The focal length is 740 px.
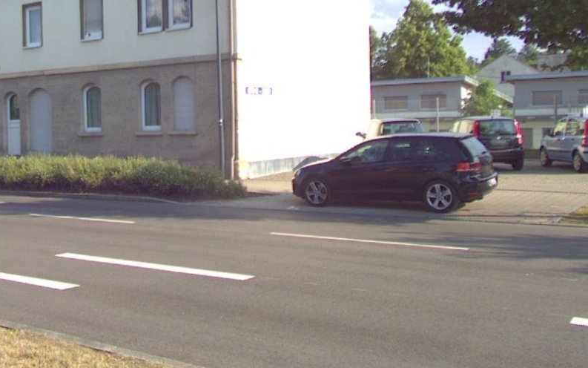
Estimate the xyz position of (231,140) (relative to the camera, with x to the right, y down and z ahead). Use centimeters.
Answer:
(-180, -120, 2115)

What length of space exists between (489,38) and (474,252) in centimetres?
718

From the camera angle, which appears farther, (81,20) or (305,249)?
(81,20)

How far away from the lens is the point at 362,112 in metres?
28.4

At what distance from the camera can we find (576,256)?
10.4m

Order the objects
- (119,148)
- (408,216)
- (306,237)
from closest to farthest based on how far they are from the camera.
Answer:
1. (306,237)
2. (408,216)
3. (119,148)

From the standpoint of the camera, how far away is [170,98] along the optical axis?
72.8 ft

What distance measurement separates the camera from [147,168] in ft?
61.2

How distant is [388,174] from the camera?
15.2 m

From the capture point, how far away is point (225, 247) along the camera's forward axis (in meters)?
10.9

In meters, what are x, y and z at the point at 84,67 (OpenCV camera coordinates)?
(-6.93, -3.74, 23.70)

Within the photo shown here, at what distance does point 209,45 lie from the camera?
2126 cm

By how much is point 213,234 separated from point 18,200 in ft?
33.5

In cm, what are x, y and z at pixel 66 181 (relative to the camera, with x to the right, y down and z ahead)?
(-623, -4, 1967)

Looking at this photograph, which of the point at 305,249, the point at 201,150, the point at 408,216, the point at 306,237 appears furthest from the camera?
the point at 201,150

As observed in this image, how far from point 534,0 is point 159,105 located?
12358 mm

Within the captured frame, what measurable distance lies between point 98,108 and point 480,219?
552 inches

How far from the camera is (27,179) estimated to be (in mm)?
20603

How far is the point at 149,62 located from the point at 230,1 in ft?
11.2

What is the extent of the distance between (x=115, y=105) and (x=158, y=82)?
76.0 inches

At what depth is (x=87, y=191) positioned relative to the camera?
63.4ft

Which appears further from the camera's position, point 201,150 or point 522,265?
point 201,150
